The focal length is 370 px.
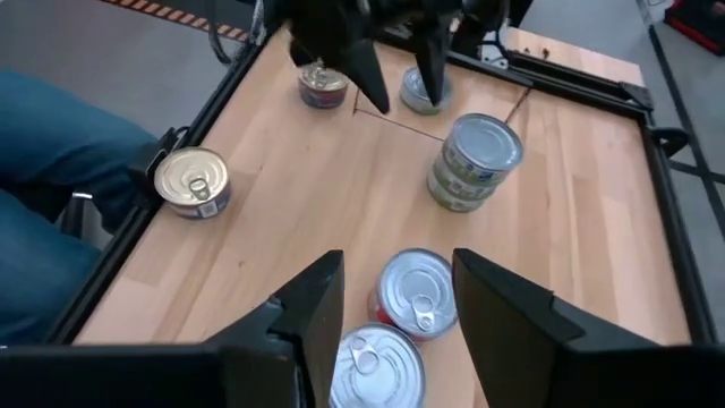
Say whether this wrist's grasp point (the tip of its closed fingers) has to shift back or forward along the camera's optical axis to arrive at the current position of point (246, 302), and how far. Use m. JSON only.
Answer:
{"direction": "forward", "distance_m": 0.320}

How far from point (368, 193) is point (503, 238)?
0.203 m

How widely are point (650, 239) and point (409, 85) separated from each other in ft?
1.472

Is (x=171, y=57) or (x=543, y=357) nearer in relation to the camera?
(x=543, y=357)

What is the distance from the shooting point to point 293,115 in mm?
584

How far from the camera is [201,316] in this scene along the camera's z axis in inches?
16.26

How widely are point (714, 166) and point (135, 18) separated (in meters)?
3.134

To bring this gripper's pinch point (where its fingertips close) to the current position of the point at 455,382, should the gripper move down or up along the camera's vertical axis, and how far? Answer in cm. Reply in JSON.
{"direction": "down", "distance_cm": 18.4}

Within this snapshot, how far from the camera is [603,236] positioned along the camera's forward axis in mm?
555

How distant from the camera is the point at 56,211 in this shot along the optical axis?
2.300 ft

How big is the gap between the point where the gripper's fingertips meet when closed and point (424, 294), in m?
0.257

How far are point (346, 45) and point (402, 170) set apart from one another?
0.292 meters

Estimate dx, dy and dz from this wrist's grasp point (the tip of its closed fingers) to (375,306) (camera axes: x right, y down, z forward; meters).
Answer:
(0.006, 0.084, 0.259)

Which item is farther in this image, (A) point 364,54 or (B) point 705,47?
(B) point 705,47

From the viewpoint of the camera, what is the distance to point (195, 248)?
451mm

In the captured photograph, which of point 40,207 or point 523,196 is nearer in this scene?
point 523,196

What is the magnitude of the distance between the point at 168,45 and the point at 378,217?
5.623 feet

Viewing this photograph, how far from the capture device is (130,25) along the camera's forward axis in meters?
1.769

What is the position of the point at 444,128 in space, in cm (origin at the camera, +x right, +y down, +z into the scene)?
(14.3, -12.5, 61.6)

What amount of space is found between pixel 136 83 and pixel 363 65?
5.275ft

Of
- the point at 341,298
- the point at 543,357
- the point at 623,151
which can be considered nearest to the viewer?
the point at 543,357

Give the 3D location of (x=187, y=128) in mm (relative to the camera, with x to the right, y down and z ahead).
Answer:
(-248, -108, 533)

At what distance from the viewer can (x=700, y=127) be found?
7.124ft

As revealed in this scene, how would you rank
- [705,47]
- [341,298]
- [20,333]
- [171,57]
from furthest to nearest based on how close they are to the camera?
[705,47]
[171,57]
[20,333]
[341,298]

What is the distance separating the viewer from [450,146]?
1.422 ft

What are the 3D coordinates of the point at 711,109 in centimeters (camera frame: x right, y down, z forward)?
(220.2, -58.6, 228.3)

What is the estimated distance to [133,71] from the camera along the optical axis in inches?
63.52
